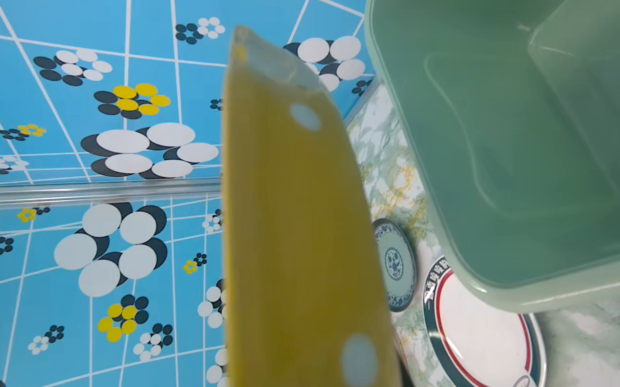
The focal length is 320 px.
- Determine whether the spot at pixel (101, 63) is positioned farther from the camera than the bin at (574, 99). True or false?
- True
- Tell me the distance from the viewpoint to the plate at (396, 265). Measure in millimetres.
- 565 mm
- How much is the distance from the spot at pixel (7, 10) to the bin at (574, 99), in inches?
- 25.3 in
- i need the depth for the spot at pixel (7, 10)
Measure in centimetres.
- 41.7 cm
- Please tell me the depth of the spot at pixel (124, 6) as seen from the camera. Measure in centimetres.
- 43.0 cm
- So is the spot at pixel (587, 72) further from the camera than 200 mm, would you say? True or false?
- True
